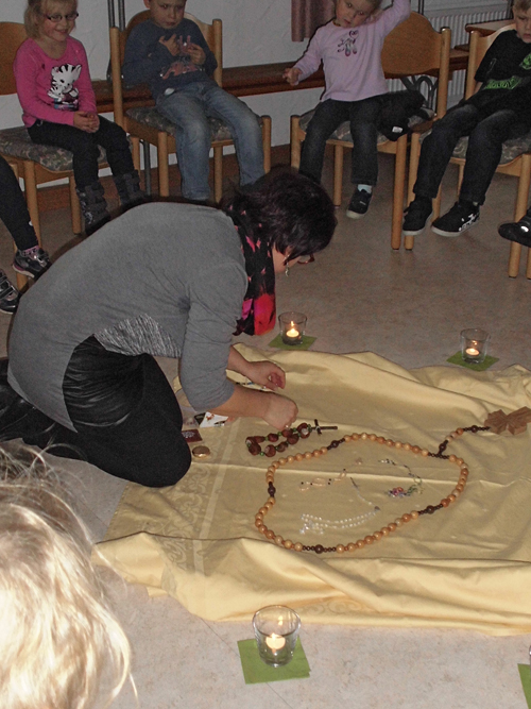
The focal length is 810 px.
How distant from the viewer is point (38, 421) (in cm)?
201

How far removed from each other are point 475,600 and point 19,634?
1.09m

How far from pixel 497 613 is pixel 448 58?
2631 mm

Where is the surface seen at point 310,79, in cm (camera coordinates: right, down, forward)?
(21, -130, 384)

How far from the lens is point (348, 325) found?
2.78 metres

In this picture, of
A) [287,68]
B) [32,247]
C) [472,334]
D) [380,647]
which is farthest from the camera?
[287,68]

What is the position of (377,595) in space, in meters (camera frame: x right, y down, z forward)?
(0.21, 0.46, 1.56)

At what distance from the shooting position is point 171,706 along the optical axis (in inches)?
55.1

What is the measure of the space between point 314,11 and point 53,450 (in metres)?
3.19

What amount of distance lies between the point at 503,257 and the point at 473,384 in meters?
1.21

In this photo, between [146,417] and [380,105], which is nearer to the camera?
[146,417]

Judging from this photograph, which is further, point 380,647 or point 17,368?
point 17,368

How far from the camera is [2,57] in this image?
314 cm

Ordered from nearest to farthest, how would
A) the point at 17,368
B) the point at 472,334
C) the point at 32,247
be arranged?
1. the point at 17,368
2. the point at 472,334
3. the point at 32,247

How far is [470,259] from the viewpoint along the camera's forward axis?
3.32 metres

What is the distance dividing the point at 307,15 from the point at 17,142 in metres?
1.98

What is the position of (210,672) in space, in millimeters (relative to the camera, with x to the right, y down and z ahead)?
(-98, 571, 1464)

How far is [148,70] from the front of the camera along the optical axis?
3.39 m

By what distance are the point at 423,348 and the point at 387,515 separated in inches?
35.9

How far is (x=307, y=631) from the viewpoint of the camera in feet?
5.07

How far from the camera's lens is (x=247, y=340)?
8.80 ft

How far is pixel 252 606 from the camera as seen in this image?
5.13 ft

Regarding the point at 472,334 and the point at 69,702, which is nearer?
the point at 69,702
